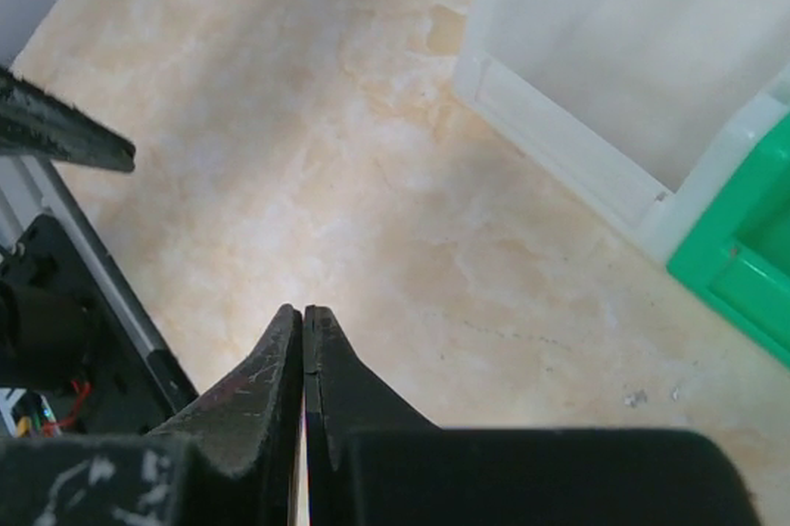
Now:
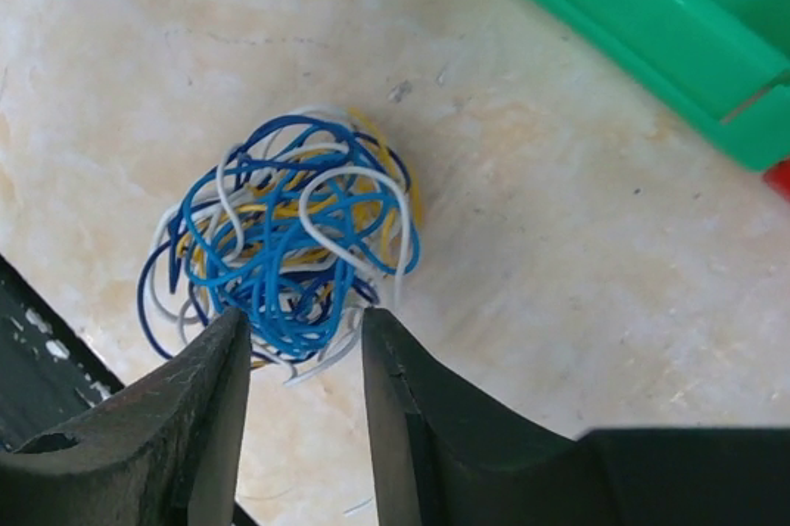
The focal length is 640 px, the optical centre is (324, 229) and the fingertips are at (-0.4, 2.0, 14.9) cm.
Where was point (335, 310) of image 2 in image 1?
out of view
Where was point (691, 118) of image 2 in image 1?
out of view
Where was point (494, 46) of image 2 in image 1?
[726, 376]
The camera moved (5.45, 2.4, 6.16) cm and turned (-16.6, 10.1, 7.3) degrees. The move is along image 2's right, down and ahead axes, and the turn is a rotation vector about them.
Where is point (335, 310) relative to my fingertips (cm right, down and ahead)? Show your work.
In image 1: out of view, so can't triangulate
Depth ≈ 17.1 cm
Right of the camera = (x - centre x) × depth / focal length = (335 - 324) × 17.1 / 640 = 0.3 cm
Down from the camera = (y - centre y) × depth / focal length = (310 - 229) × 17.1 / 640 = 2.2 cm
From the fingertips = (right, down, depth) - fingertips = (0.3, 2.2, 17.1) - (-0.4, 2.0, 14.9) = (0.7, 0.2, 2.2) cm
If I closed now, would that point be between the fingertips? maybe
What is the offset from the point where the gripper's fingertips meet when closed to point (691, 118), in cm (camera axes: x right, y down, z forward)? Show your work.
In image 1: out of view, so can't triangulate
Depth ≈ 16.4 cm
Right of the camera = (x - centre x) × depth / focal length = (691 - 324) × 16.4 / 640 = 9.4 cm
Down from the camera = (y - centre y) × depth / focal length = (118 - 229) × 16.4 / 640 = -2.8 cm
From the fingertips = (right, down, depth) - fingertips = (9.4, -2.8, 16.4) - (-0.4, 2.0, 14.9) = (9.8, -4.8, 1.5) cm
If I closed now, would that point be between the fingertips? no
